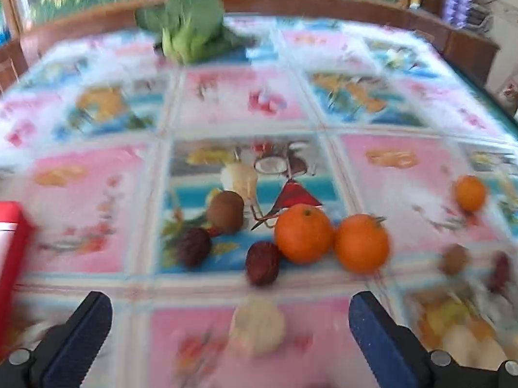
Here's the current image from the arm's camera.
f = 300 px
- Which direction, left or right, is a sideways-moving arm going if it passes over the kiwi seen at (226, 211) before the small orange seen at (471, 193)?
A) left B) right
- B)
- Would the centre of the photo get closer to the small orange seen at (471, 193) if the small orange seen at (471, 193) were nudged slightly leftward?
A) yes B) no
- A)
- If the gripper always grabs whichever remaining object is closest to the camera, would it grab the kiwi seen at (226, 211) earlier than the leafy green vegetable seen at (189, 24)?
A) no B) yes
- B)
